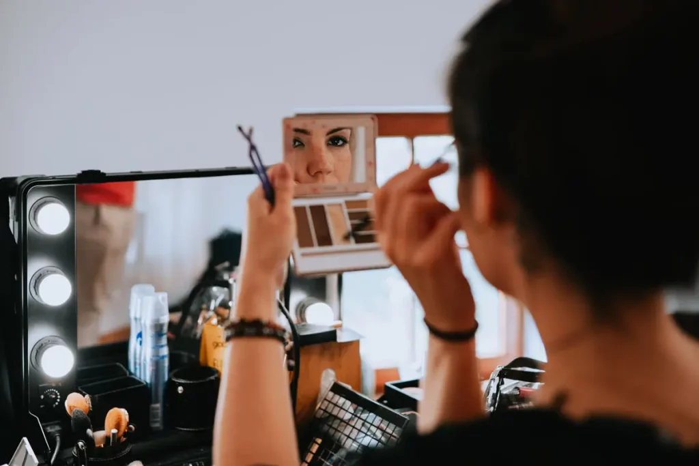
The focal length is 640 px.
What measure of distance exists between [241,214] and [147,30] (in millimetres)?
440

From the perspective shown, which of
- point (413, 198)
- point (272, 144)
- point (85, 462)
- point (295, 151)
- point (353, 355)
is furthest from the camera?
point (272, 144)

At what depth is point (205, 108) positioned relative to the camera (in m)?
1.37

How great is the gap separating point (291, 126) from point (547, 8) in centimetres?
36

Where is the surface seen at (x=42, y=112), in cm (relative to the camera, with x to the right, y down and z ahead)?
(-60, -24, 126)

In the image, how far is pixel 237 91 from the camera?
4.57 ft

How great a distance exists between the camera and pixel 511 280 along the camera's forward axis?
474 millimetres

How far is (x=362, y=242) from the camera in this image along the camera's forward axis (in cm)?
67

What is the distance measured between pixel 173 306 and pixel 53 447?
32 centimetres

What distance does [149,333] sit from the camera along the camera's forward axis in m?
1.08

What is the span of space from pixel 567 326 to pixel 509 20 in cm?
21

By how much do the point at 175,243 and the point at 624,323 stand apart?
959mm

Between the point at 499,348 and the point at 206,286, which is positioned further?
the point at 499,348

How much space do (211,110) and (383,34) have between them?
17.4 inches

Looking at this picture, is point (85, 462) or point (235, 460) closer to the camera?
point (235, 460)

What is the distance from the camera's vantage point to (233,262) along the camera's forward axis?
1247 mm

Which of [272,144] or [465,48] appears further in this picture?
[272,144]

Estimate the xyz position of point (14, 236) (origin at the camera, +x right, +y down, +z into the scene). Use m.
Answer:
(-0.51, 0.01, 0.98)

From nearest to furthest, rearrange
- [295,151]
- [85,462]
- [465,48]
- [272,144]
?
1. [465,48]
2. [295,151]
3. [85,462]
4. [272,144]

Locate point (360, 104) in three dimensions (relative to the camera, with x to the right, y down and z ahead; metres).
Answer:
(0.03, -0.30, 1.50)

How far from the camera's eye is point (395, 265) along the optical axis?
0.57m

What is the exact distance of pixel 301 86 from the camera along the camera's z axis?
144 centimetres

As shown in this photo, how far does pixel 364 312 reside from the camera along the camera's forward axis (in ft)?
5.43
